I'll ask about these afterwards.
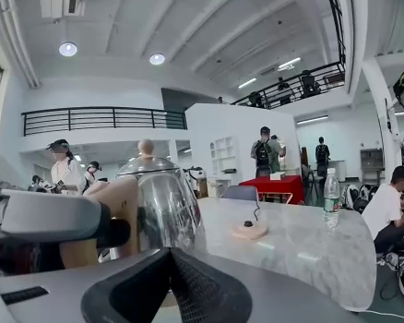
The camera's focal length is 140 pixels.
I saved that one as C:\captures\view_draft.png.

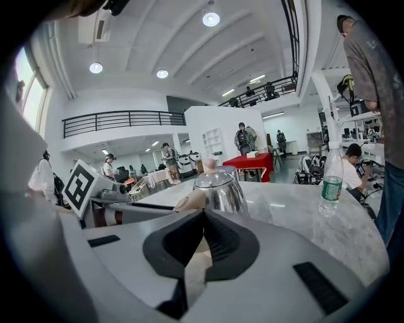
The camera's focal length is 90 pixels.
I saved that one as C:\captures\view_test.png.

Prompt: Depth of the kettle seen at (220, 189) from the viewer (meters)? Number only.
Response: 0.19

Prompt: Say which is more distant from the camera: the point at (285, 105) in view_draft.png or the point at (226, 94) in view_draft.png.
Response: point at (226, 94) in view_draft.png

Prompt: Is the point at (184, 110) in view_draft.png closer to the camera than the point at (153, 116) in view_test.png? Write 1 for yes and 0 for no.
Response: 0

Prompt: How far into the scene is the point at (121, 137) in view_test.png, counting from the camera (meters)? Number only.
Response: 3.07

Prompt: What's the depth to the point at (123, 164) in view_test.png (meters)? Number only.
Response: 5.07

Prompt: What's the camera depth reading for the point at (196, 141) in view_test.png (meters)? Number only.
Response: 4.67

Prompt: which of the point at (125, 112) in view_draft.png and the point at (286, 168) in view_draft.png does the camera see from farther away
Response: point at (125, 112) in view_draft.png

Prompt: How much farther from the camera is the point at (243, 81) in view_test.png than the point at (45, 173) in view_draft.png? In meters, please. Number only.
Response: 1.86

